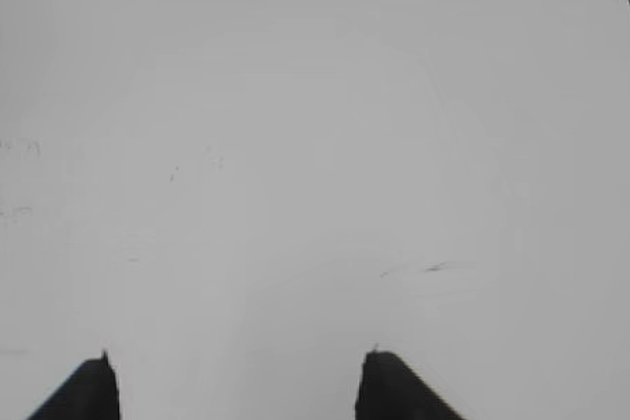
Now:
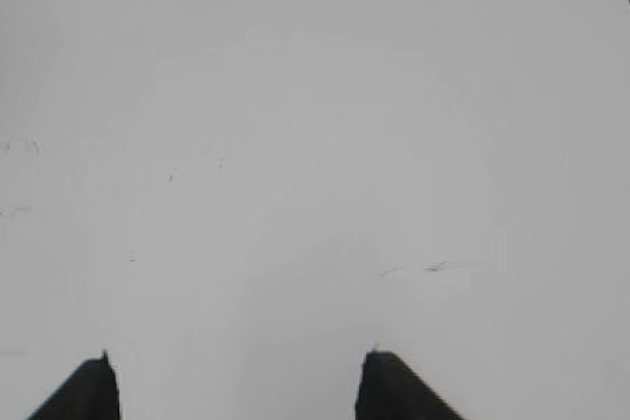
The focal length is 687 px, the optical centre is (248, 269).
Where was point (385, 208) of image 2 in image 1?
[385, 209]
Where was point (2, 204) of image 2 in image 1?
[3, 204]
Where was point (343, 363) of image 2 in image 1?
[342, 365]
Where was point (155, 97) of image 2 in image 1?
[155, 97]
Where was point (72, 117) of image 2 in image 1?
[73, 117]
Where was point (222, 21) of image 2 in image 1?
[222, 22]
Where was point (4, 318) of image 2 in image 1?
[5, 318]
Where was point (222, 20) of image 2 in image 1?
[222, 20]
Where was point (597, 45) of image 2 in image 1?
[597, 46]
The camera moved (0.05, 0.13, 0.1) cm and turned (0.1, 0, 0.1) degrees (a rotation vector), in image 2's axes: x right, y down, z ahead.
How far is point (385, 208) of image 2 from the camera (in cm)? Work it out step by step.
Same point in image 1: (385, 209)
Lens distortion: small
Corrected for the turn = (385, 209) rotated by (-0.1, 0, -0.1) degrees = (385, 210)
Disparity in y = 210 − 208 = 2 px, too small to triangulate
Depth ≈ 42.7 cm
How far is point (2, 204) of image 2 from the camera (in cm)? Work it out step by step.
Same point in image 1: (3, 204)
Lens distortion: small
Corrected for the turn = (3, 204) rotated by (-0.1, 0, -0.1) degrees = (3, 206)
Disparity in y = 206 − 204 = 2 px, too small to triangulate
Depth ≈ 42.5 cm
